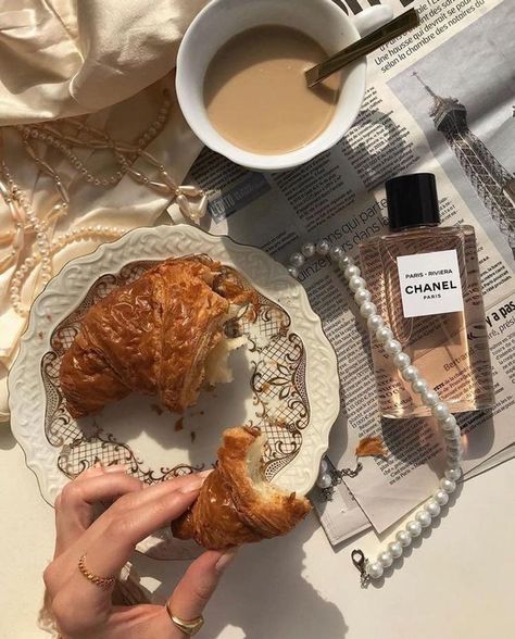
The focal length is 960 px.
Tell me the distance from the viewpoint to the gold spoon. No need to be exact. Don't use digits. fifty-eight centimetres
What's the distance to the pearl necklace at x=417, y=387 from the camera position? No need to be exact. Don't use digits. sixty-four centimetres
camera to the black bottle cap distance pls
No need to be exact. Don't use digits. sixty-two centimetres
